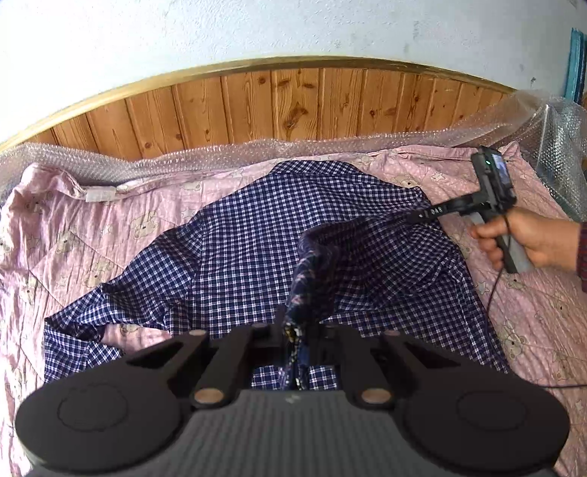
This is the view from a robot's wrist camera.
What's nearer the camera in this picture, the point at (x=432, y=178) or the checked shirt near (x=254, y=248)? the checked shirt near (x=254, y=248)
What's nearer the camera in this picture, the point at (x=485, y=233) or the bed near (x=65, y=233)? the point at (x=485, y=233)
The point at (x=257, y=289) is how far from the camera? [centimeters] ~37.0 cm
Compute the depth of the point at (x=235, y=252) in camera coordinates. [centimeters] ~41.3 cm
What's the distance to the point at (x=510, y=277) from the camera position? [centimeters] ~40.7 cm
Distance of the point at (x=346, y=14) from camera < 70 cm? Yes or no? yes
